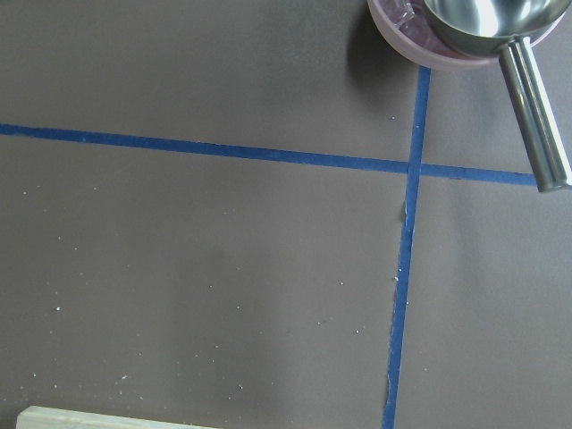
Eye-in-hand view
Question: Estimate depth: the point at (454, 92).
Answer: 35 cm

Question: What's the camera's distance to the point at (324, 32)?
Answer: 36 cm

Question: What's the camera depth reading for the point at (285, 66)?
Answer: 36 cm

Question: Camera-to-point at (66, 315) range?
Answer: 36 cm

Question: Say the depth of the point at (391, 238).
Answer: 35 cm

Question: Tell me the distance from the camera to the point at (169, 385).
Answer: 36 cm

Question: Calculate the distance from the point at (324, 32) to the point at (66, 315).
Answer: 33 cm

